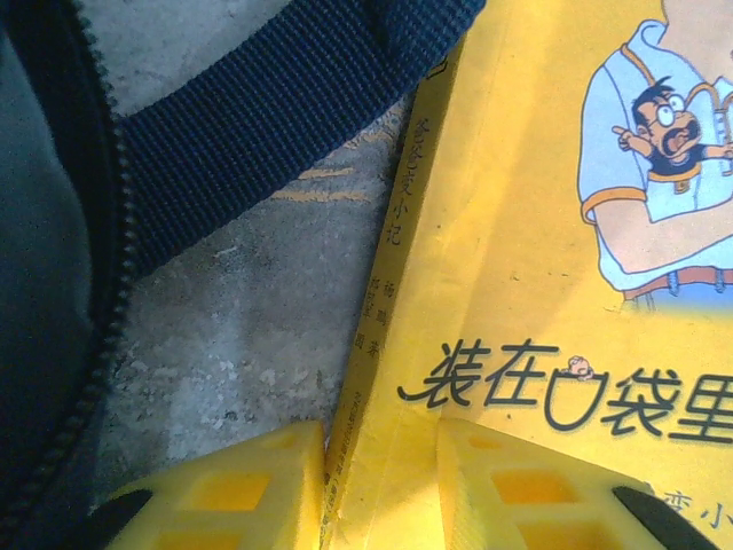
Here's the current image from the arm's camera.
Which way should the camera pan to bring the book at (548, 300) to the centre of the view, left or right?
right

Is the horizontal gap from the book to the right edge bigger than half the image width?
no

